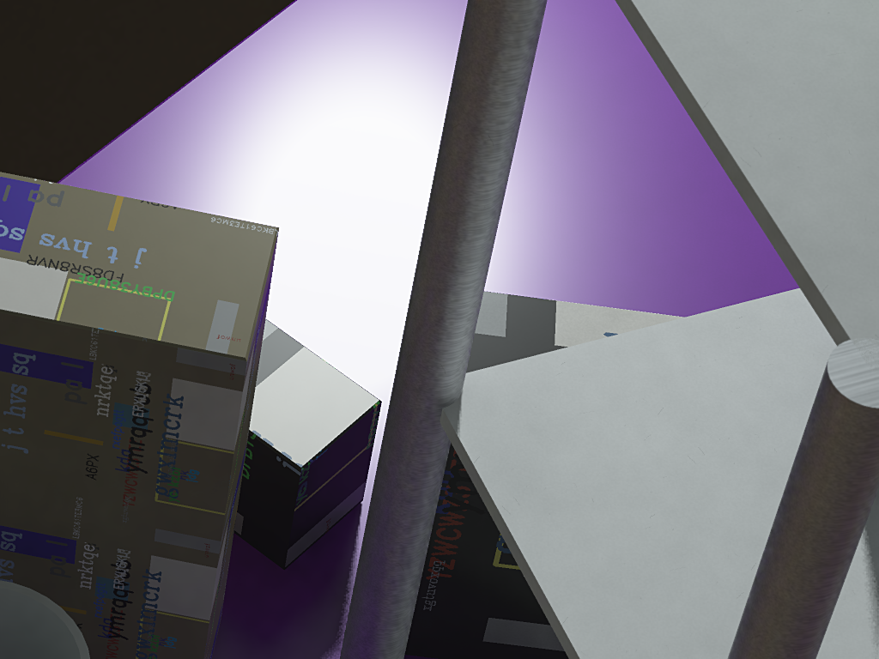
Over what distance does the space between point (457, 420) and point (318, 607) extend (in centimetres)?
24.1

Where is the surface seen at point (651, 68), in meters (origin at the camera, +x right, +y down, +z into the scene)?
(0.091, -0.112, 1.506)

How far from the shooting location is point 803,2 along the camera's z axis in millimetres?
895

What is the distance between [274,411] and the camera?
4.179 feet

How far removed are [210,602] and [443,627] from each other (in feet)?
0.400

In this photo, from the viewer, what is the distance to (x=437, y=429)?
1081mm

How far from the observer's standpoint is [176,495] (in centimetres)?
113.9

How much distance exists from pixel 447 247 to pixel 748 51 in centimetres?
16.4

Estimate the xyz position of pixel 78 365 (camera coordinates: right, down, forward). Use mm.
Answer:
(-113, 11, 1098)

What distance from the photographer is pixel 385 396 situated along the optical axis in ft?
4.480

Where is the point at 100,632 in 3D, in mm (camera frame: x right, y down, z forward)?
(-116, 104, 1200)

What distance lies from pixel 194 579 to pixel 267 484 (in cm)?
11.2

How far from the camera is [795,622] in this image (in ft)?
2.855

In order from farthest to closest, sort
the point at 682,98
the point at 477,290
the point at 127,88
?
1. the point at 127,88
2. the point at 477,290
3. the point at 682,98

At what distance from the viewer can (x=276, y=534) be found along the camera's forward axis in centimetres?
129.2

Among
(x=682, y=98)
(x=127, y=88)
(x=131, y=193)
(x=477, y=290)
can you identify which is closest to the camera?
(x=682, y=98)

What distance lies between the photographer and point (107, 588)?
1181 mm

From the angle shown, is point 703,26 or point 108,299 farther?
point 108,299

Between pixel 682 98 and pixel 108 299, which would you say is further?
pixel 108 299

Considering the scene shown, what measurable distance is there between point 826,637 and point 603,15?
540 mm

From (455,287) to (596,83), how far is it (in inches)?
18.81

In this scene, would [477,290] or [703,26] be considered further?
[477,290]

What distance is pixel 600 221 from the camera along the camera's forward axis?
144.2 centimetres
